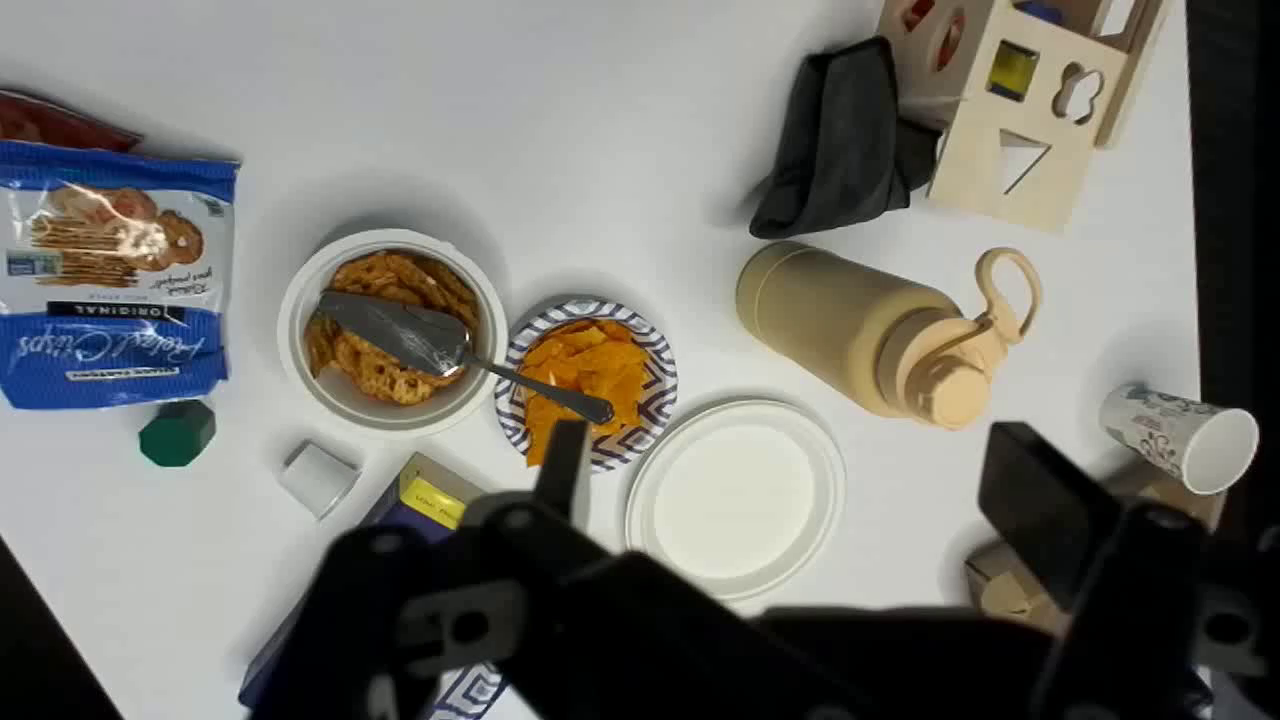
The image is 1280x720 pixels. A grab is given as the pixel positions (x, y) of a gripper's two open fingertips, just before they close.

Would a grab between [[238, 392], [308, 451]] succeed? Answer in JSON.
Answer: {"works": false, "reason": "finger_hits_object"}

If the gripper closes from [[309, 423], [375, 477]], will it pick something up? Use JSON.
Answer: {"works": false, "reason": "slips"}

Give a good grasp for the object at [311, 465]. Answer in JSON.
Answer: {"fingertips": [[281, 451], [356, 495]]}

